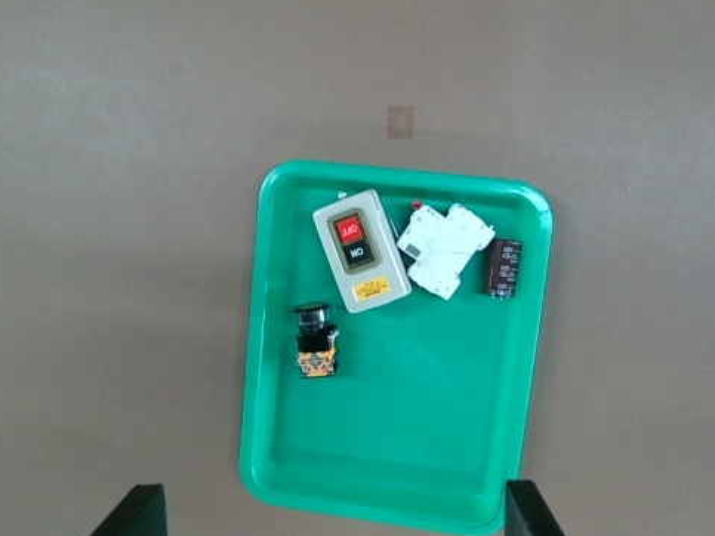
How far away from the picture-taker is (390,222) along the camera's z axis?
0.510 m

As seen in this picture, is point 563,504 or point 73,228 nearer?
point 563,504

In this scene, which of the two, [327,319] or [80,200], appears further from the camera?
[80,200]

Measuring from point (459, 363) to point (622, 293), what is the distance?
161 mm

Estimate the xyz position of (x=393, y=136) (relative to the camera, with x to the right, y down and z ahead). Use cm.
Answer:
(3.3, -12.0, 52.9)

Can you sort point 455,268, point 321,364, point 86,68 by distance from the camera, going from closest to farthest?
point 455,268, point 321,364, point 86,68

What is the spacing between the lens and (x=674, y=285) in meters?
0.503

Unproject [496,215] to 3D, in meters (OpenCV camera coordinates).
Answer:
(0.126, -0.047, 0.517)

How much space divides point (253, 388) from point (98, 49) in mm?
361

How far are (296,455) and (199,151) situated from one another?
0.314 meters

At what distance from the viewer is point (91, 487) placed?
618 mm

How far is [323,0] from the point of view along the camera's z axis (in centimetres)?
52.5

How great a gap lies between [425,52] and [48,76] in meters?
0.372

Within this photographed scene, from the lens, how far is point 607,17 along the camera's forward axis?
489 millimetres

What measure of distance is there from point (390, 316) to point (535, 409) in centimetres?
16.3

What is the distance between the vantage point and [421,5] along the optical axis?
0.512m

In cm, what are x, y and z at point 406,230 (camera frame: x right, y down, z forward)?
(4.3, -3.3, 50.1)

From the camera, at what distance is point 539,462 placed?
0.539m

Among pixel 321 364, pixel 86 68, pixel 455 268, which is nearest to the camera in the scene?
pixel 455 268

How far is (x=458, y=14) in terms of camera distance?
1.667 ft

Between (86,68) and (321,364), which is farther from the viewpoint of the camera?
(86,68)

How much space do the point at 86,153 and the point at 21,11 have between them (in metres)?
0.151

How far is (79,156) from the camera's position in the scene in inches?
22.80
